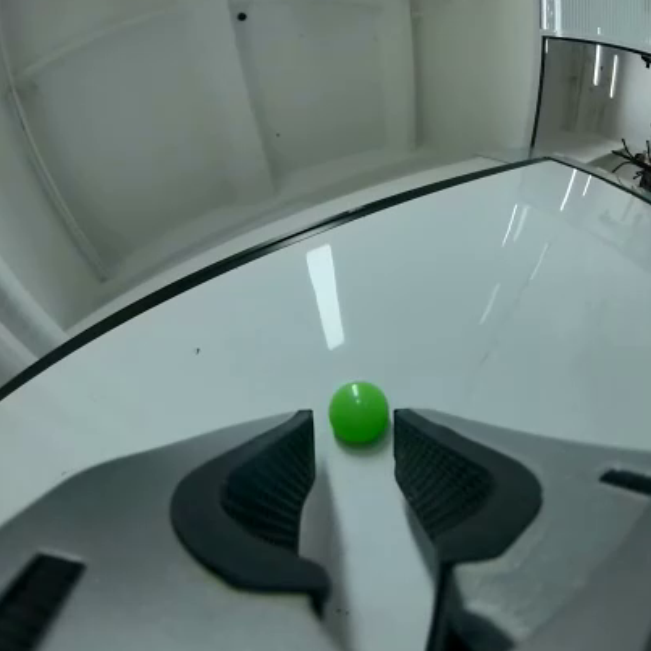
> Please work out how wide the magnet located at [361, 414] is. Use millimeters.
29
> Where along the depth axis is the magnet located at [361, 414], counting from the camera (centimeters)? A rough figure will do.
11
